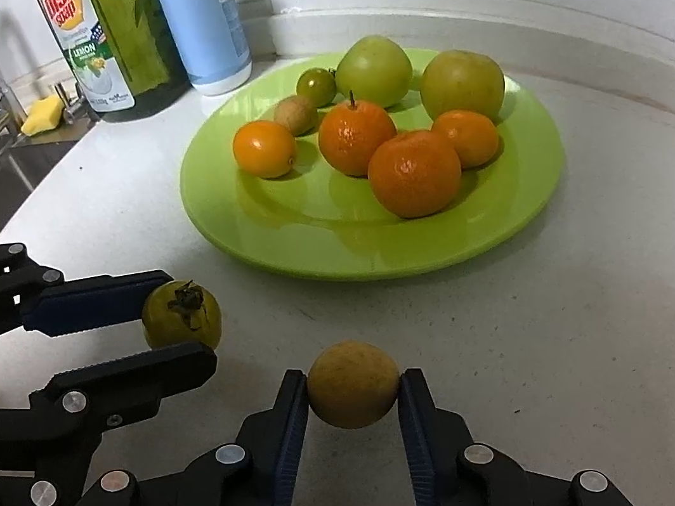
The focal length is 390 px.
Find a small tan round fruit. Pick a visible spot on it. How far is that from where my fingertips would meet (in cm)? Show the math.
Where the fingertips would meet: at (355, 382), depth ≈ 12.9 cm
Small tan round fruit: at (353, 383), depth ≈ 10.9 cm
Forward = object depth − fingertip depth = 10.9 − 12.9 = -2.0 cm
Right of the fingertips ≈ -0.1 cm
Down from the fingertips ≈ -0.5 cm
Total distance = √(forward² + right² + down²) = √((-2.0)² + (-0.1)² + (-0.5)²) = 2.1 cm
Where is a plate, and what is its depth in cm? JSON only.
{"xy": [537, 193], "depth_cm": 16.5}
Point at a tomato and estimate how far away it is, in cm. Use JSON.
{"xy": [182, 315], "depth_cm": 11.6}
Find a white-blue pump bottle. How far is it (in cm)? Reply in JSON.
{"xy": [200, 16], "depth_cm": 24.4}
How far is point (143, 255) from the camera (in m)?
0.202
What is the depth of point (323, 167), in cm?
21.6
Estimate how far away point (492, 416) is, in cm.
13.1
